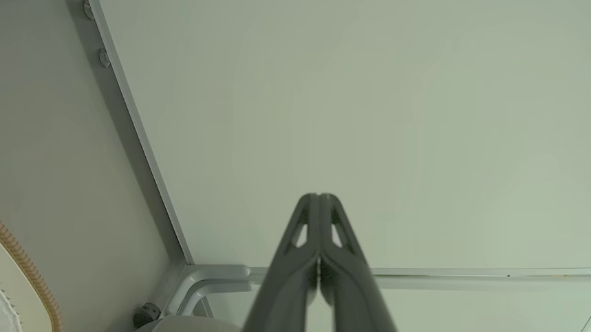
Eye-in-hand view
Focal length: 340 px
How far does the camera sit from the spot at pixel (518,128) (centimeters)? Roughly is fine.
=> 64cm
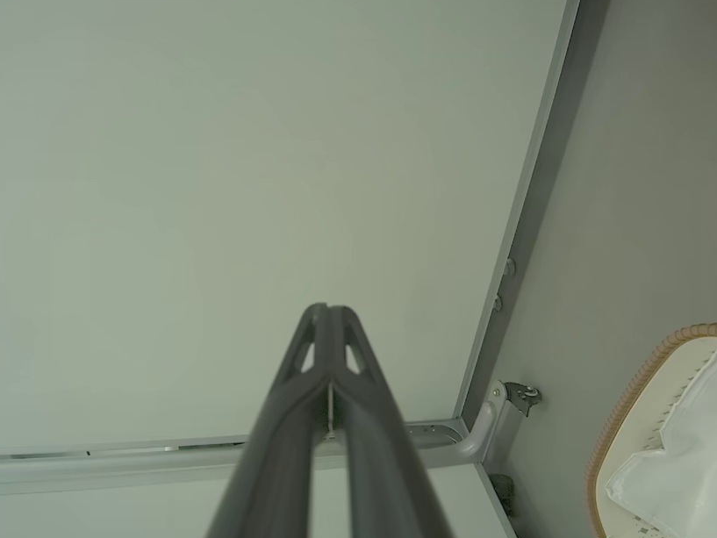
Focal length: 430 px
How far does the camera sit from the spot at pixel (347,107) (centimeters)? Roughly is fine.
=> 65cm
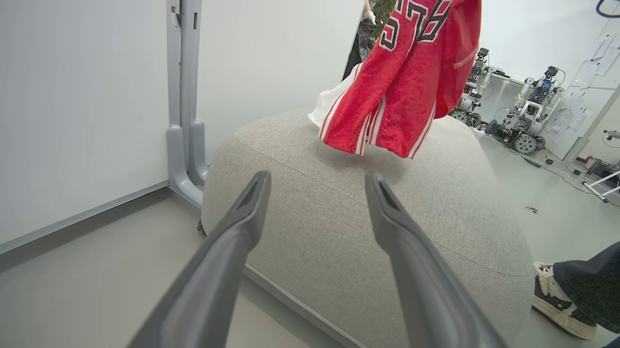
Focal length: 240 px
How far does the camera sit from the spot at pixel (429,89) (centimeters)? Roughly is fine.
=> 32cm
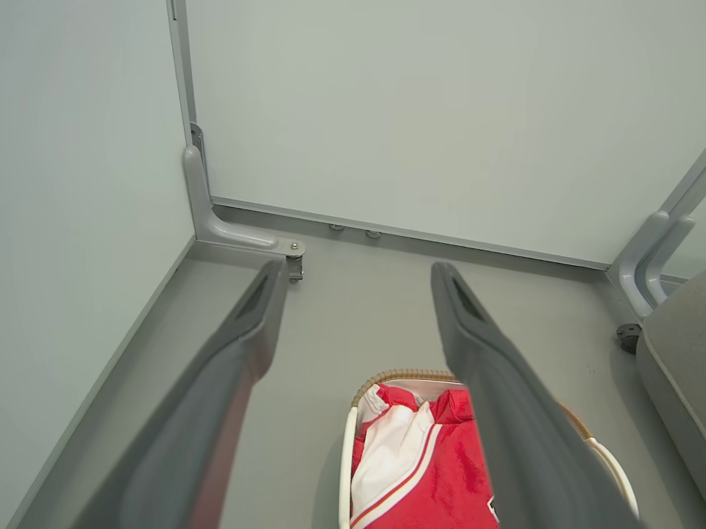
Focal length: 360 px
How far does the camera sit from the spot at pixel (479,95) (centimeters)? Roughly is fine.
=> 60cm
